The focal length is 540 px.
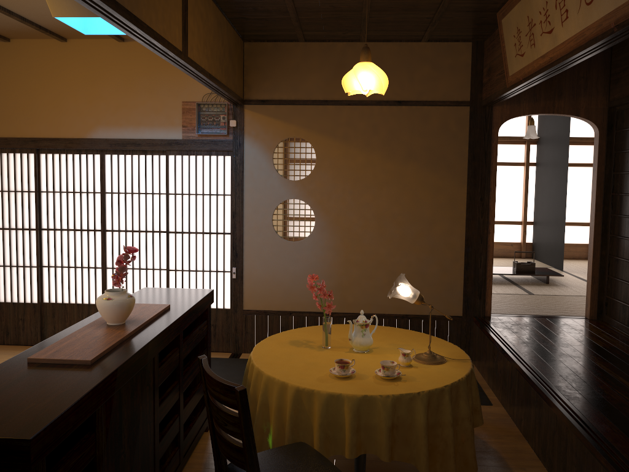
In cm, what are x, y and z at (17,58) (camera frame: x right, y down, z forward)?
(-291, -158, 534)

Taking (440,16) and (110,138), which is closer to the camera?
(440,16)

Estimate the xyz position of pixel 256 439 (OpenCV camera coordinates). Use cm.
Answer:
(-31, 118, 292)

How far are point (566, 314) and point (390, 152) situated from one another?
238 centimetres

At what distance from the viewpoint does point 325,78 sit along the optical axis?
17.0 feet

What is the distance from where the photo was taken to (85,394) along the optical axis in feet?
6.28

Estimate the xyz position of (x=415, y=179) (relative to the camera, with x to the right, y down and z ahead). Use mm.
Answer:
(965, -392, 5198)

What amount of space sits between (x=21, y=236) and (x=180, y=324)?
19.2 feet

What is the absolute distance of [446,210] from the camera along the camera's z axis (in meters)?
5.20

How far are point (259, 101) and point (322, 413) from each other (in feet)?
11.0

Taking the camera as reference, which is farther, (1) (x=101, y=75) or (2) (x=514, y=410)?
(1) (x=101, y=75)

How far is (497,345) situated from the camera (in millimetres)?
4399

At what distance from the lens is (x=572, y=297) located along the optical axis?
20.3ft

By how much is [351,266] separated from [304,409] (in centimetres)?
264

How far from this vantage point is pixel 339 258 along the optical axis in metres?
5.30

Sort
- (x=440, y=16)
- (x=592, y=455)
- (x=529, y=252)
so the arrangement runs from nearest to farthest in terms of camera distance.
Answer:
(x=592, y=455) < (x=440, y=16) < (x=529, y=252)

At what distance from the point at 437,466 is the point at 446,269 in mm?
2666

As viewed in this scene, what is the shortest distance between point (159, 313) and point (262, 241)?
2.36 meters

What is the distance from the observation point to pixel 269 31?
4862mm

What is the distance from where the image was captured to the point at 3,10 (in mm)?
4326

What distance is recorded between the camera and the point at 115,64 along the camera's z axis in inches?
208

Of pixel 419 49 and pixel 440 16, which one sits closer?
pixel 440 16

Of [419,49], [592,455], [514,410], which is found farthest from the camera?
[419,49]
